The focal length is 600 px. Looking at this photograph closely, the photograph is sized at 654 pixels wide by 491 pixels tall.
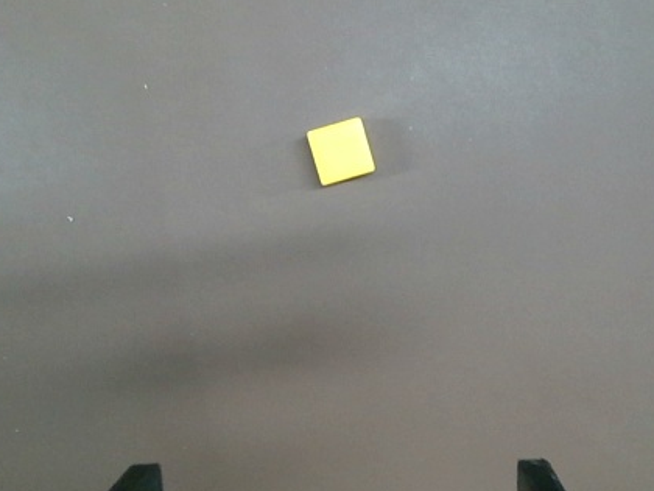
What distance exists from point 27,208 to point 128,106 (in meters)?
0.14

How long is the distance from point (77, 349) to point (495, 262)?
1.437 ft

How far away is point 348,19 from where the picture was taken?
568mm

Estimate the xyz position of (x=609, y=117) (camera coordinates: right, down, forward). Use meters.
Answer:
(0.271, -0.123, 0.555)

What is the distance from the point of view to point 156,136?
601mm

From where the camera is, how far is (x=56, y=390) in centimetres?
65.2

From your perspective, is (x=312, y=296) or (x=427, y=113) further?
(x=312, y=296)

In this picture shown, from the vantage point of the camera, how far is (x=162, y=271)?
62.3 centimetres

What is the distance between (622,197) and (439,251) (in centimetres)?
18.6

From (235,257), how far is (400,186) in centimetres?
17.9

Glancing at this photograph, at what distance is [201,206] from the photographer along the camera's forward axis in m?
0.61

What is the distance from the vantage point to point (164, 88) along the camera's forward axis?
0.59 meters

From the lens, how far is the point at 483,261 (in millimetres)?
590

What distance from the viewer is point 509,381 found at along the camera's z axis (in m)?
0.61

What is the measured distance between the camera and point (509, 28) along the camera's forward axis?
1.813 feet

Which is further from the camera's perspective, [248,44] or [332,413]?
[332,413]

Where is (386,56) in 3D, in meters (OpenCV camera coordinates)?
(0.058, -0.179, 0.570)

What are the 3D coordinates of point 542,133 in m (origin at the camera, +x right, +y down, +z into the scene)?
(0.208, -0.108, 0.565)

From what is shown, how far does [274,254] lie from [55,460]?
32.9 centimetres

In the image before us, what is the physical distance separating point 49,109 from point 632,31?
56.0 cm
